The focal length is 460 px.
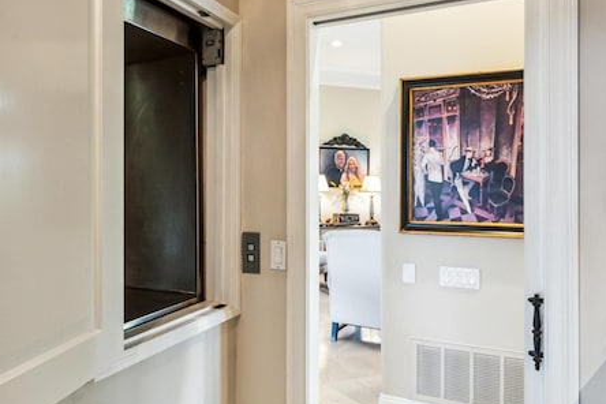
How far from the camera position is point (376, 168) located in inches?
306

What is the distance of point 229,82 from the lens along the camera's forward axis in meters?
1.83

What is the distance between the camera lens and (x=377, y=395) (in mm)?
3322

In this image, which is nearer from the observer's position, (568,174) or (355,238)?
(568,174)

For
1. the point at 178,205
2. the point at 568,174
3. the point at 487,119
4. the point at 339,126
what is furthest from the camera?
the point at 339,126

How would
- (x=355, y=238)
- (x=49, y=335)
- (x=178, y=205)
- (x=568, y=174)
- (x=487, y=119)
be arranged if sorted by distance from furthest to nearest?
1. (x=355, y=238)
2. (x=487, y=119)
3. (x=178, y=205)
4. (x=568, y=174)
5. (x=49, y=335)

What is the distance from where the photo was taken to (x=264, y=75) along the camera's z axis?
6.02 ft

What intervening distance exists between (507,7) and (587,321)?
194cm

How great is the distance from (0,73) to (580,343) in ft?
5.43

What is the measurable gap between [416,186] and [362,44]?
3.13m

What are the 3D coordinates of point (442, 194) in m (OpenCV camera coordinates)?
(0.85, -0.05, 2.85)

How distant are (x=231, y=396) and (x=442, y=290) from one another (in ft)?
4.97

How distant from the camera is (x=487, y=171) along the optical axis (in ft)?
9.04

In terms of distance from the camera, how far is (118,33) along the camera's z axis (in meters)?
1.08

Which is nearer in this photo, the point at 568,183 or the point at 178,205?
the point at 568,183

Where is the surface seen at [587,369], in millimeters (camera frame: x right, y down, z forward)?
(860, 505, 1451)

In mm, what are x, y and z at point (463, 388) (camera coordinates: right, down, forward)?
(956, 1113, 2840)

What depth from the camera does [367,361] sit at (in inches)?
156

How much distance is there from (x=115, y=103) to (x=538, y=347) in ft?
4.74

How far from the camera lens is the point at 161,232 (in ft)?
5.73

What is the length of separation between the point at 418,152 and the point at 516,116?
1.90 ft

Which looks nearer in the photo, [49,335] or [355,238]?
[49,335]

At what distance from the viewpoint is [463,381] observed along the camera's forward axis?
2840 millimetres
